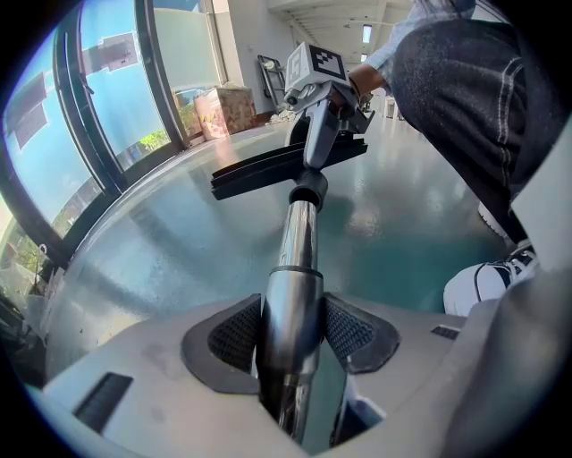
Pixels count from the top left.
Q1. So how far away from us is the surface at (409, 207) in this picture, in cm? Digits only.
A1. 20.3

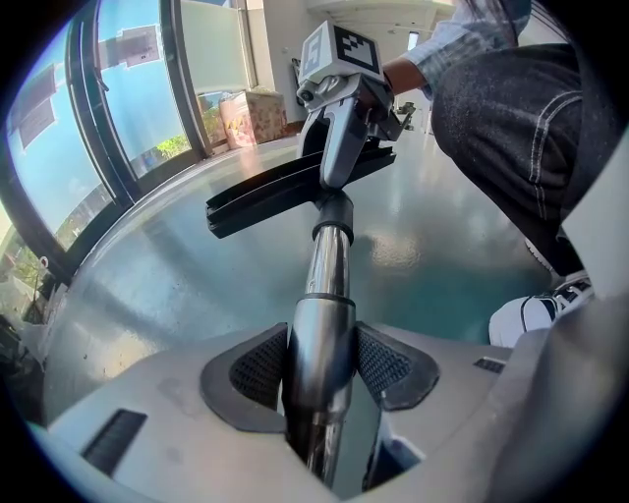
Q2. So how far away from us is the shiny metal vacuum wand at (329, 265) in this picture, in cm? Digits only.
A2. 10.7

